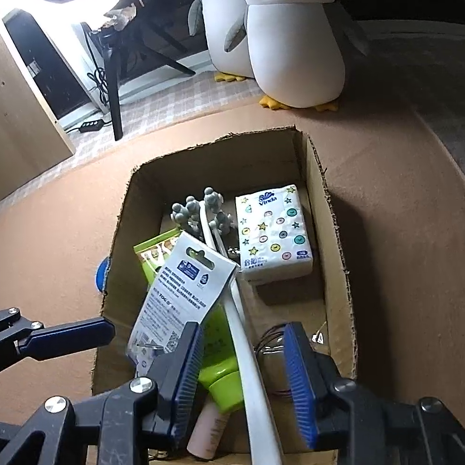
Question: need width of the soft plastic-wrapped tissue pack
Answer: Something like 0.052 m.

Question: Compute the real length of the soft plastic-wrapped tissue pack.
Answer: Somewhere around 0.076 m.

Question: What's the distance between the cardboard box at (247, 162) and the soft plastic-wrapped tissue pack at (273, 240)?
Answer: Best guess: 0.091 m.

